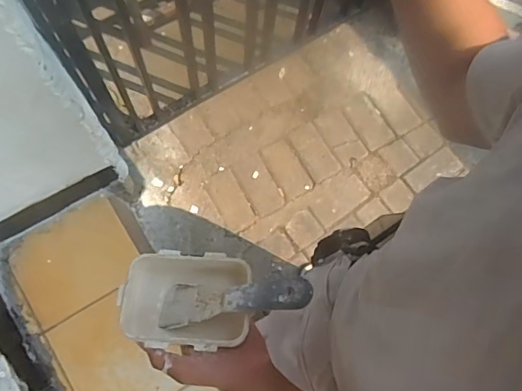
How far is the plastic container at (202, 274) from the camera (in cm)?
53.2
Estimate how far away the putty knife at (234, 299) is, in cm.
51.7
